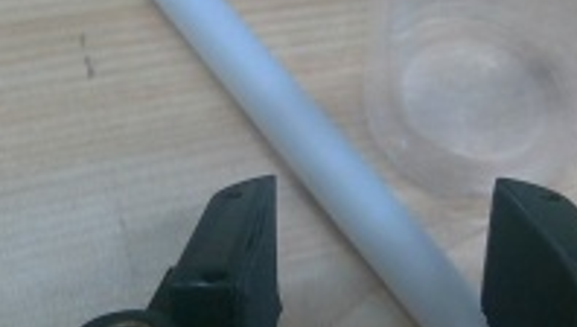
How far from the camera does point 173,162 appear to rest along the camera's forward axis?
5.15 inches

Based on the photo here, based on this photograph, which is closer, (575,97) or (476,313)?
(476,313)

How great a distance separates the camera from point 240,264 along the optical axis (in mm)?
77

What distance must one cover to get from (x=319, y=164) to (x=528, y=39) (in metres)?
0.065

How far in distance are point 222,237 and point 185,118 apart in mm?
58

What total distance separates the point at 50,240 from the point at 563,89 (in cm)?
11.4

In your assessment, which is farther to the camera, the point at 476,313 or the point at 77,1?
the point at 77,1

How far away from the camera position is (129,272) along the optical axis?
11.9 cm

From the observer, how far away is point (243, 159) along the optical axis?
13.2 cm

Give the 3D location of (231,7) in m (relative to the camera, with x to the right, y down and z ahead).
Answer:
(-0.012, -0.034, 0.142)

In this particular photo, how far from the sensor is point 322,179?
0.400ft

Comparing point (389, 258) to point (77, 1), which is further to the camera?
point (77, 1)

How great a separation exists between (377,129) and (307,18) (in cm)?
3.4

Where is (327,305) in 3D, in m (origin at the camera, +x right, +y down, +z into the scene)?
(0.008, 0.027, 0.117)

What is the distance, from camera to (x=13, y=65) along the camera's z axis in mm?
141

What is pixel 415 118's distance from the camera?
0.136 m

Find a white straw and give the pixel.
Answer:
(292, 124)

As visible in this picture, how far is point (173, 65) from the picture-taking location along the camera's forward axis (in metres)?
0.142

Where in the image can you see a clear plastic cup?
[496,36]
